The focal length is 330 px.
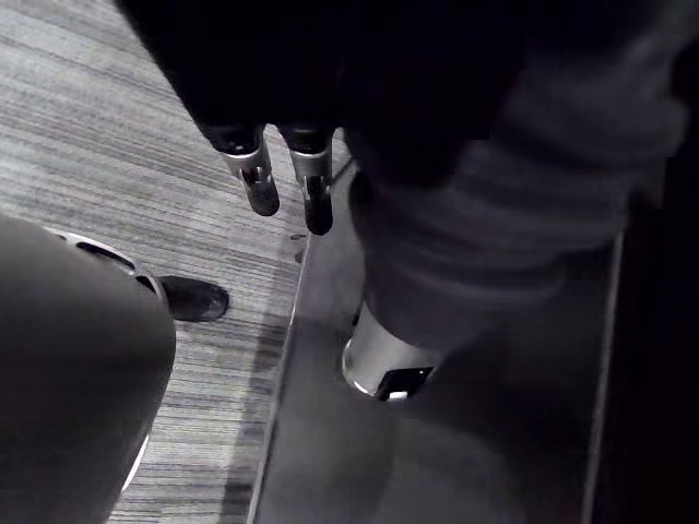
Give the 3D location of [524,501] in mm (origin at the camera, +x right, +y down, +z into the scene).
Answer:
(39, 54, 79)

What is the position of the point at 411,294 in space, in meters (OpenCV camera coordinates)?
(0.013, 0.005, 0.081)

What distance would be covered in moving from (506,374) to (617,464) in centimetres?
3.0

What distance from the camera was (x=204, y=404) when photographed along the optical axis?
21.04 inches

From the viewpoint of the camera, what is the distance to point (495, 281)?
0.072 metres

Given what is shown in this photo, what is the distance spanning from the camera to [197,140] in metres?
0.543

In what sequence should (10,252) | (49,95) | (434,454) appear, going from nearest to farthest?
(434,454) < (10,252) < (49,95)

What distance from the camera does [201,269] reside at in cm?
53.7

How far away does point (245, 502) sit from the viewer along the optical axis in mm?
551

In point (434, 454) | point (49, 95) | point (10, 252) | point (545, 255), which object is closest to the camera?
point (545, 255)

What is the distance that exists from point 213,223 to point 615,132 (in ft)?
1.884

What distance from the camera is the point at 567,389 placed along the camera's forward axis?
0.249ft

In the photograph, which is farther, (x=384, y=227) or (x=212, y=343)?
(x=212, y=343)

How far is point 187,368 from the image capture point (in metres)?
0.526

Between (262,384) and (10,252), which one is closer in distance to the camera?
(10,252)

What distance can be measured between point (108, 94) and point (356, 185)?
0.629m

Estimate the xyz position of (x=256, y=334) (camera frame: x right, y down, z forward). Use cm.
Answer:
(-17.7, 10.5, 56.4)

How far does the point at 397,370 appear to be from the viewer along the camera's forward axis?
0.388 ft

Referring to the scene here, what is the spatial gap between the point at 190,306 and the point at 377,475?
0.430 meters

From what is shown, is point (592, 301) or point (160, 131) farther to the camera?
point (160, 131)

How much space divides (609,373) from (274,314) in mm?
549

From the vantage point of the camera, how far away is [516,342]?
0.298ft

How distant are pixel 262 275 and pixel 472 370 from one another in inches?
20.10
